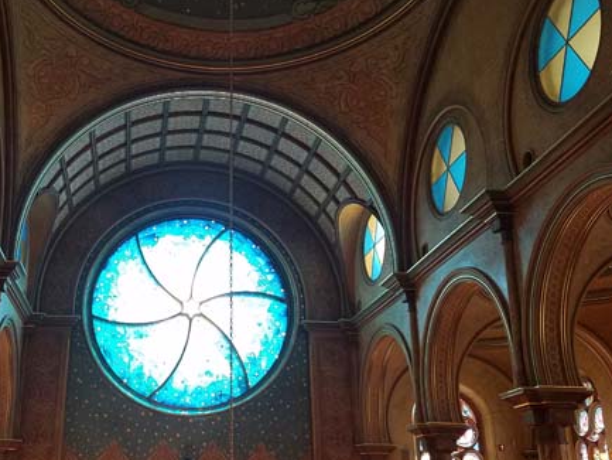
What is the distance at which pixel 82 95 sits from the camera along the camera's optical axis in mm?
18072

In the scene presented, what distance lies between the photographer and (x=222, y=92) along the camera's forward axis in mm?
19016

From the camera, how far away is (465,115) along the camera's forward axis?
53.9 ft

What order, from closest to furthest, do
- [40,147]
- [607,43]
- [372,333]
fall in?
[607,43] < [40,147] < [372,333]

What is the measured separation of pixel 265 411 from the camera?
22.6m

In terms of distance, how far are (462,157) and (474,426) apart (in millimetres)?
11490

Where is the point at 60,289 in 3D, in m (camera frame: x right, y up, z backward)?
(-6.74, -1.63, -22.58)

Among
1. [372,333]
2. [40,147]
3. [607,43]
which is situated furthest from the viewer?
[372,333]

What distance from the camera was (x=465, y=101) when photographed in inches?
645

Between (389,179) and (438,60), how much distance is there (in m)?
3.06

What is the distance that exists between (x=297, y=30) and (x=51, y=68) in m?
5.35

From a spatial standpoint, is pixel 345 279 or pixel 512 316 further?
pixel 345 279

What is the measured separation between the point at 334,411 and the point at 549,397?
34.0ft

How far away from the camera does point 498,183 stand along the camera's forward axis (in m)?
15.0

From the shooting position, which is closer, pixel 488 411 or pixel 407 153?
pixel 407 153

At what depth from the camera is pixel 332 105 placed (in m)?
19.3

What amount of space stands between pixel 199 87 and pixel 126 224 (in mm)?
6312

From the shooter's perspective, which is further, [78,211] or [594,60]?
[78,211]

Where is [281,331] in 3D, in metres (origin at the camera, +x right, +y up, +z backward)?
(-0.69, -2.87, -23.81)

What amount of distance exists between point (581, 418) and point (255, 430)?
9169mm

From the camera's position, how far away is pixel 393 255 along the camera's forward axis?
1916 centimetres

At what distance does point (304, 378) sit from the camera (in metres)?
23.1

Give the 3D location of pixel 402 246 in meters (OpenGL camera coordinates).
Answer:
(2.11, -0.37, -18.95)
